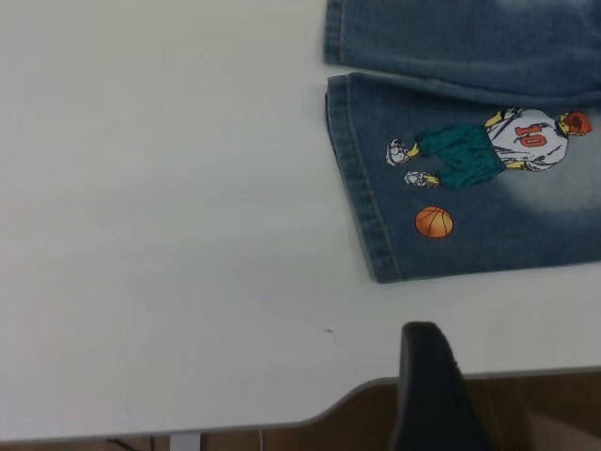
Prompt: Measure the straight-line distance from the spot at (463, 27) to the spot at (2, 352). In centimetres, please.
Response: 45

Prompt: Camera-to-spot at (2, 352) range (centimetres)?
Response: 38

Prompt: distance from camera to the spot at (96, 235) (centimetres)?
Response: 43

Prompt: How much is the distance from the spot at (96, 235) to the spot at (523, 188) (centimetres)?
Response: 32

